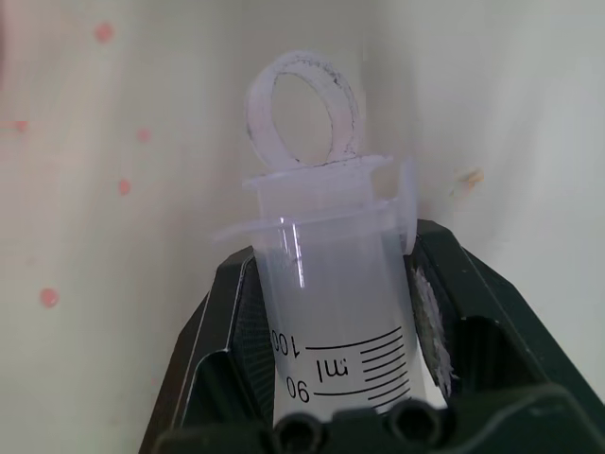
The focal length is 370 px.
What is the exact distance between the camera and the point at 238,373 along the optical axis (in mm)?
64

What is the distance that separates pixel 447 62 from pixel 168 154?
0.079 meters

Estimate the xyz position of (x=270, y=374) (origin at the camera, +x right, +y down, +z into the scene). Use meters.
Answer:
(-0.006, 0.032, 0.081)

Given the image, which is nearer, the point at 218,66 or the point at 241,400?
the point at 241,400

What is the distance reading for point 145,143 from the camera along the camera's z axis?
0.354 ft

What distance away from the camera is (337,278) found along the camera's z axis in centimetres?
8.0

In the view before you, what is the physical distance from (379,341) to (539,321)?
3.1 cm

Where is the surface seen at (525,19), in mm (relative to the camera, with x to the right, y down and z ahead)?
(55, -50, 90)

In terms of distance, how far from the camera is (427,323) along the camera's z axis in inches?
3.01

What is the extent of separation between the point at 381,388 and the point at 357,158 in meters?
0.050

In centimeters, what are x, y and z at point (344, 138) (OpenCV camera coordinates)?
(1.1, -2.1, 8.9)

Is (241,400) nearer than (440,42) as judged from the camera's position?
Yes

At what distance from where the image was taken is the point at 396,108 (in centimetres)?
9.3

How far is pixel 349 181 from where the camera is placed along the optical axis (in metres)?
0.080

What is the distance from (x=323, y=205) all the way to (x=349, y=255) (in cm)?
1.2

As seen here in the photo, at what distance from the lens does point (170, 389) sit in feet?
0.195

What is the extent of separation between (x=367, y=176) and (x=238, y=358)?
4.5 centimetres

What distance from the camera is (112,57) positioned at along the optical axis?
4.17 inches

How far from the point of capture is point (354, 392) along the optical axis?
80mm

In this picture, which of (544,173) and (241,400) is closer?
(241,400)

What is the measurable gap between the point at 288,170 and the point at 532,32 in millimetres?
70
